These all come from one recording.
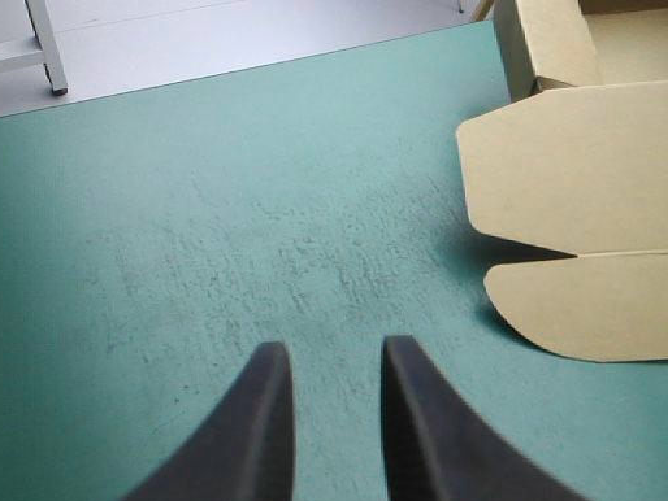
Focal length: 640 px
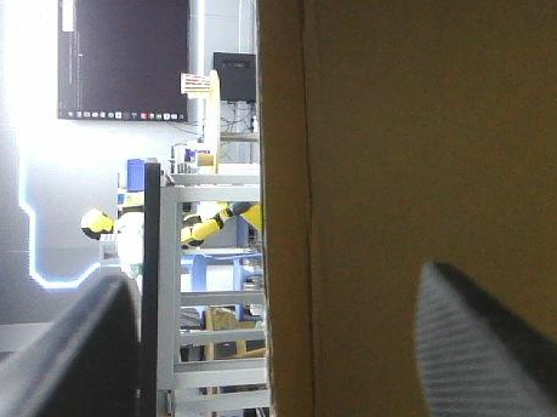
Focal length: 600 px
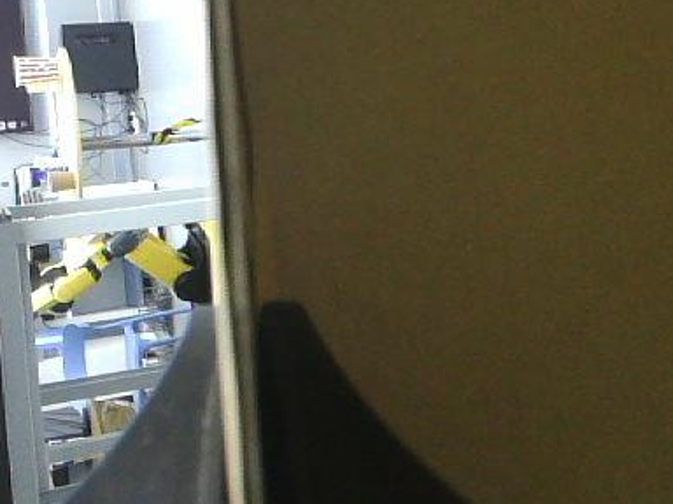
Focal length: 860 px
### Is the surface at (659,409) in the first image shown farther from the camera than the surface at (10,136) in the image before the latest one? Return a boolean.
False

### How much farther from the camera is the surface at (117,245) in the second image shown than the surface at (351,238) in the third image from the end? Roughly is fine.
194 cm.

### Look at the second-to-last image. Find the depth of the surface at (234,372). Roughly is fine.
About 197 cm.

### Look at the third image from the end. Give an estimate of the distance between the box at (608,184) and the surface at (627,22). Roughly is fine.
About 32 cm.

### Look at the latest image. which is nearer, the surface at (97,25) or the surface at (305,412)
The surface at (305,412).

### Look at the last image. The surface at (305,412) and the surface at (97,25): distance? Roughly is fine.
About 553 cm.

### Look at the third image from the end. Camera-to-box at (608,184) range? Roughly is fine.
About 55 cm.

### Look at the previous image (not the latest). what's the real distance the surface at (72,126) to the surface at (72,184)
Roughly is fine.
About 52 cm.

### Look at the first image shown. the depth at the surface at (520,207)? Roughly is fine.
About 56 cm.

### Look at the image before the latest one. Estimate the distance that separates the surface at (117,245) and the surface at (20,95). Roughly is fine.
About 321 cm.

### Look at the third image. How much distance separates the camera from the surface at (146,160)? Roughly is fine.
About 545 cm.

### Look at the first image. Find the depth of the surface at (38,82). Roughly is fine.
About 219 cm.

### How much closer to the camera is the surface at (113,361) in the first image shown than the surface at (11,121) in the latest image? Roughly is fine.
457 cm.

